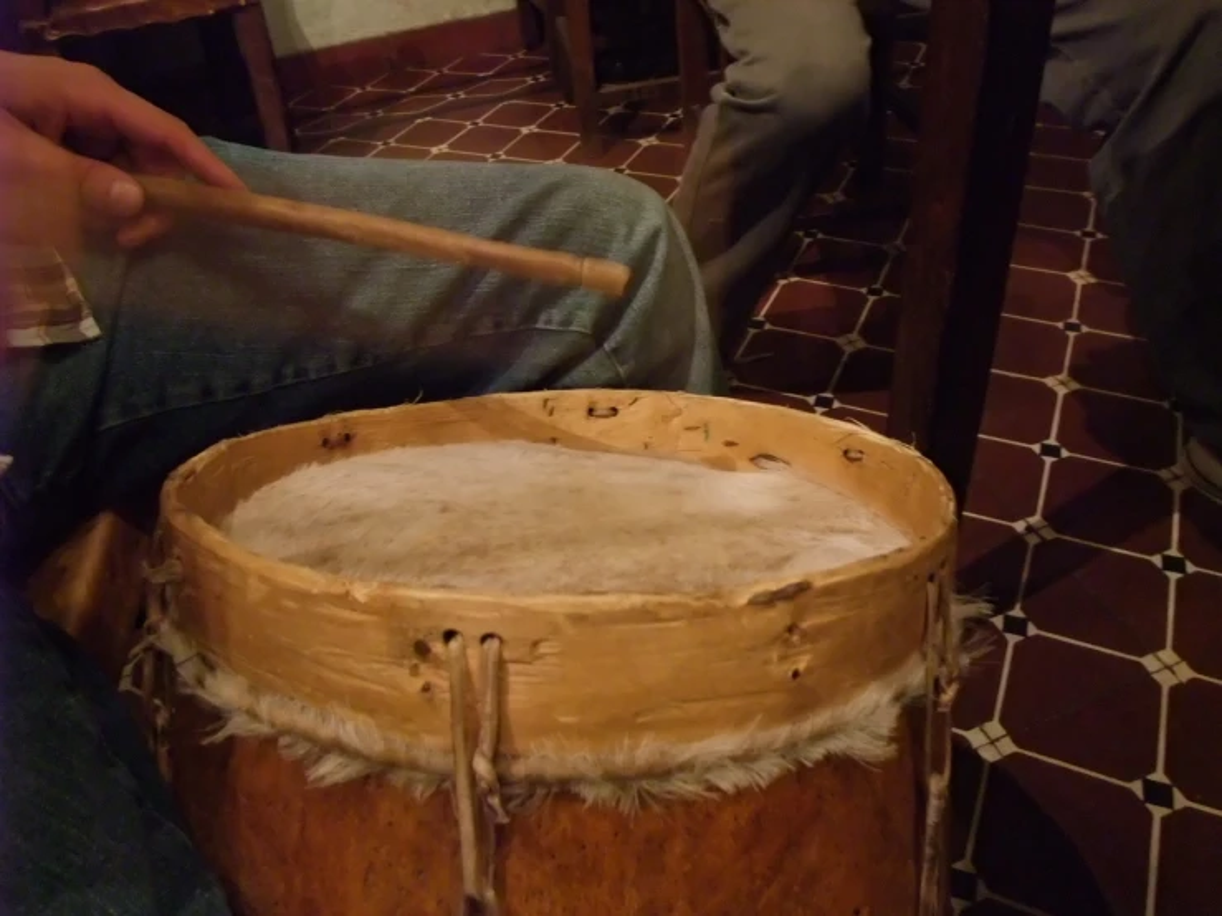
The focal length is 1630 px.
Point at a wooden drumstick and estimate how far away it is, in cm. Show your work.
Pixel: (382, 235)
Edges: (134, 176), (630, 280)
Apparent size = sqrt((630 - 134)**2 + (280 - 176)**2) = 507 px
True size ~ 25.3 cm
Distance = focal length * true size / apparent size = 1630 * 25.3 / 507 = 81.3 cm
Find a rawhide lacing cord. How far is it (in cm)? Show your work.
Pixel: (938, 738)
Edges: (931, 913), (941, 572)
Apparent size = sqrt((941 - 931)**2 + (913 - 572)**2) = 341 px
True size ~ 15.2 cm
Distance = focal length * true size / apparent size = 1630 * 15.2 / 341 = 72.7 cm
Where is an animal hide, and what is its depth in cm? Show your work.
Pixel: (556, 521)
Edges: (233, 511), (908, 541)
Apparent size = sqrt((908 - 233)**2 + (541 - 511)**2) = 676 px
True size ~ 32.3 cm
Distance = focal length * true size / apparent size = 1630 * 32.3 / 676 = 77.9 cm
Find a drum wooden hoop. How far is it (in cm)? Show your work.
Pixel: (568, 635)
Edges: (157, 615), (958, 635)
Apparent size = sqrt((958 - 157)**2 + (635 - 615)**2) = 801 px
True size ~ 33.4 cm
Distance = focal length * true size / apparent size = 1630 * 33.4 / 801 = 68.0 cm
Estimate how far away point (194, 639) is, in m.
0.728
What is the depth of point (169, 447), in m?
0.874
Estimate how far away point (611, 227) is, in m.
0.946
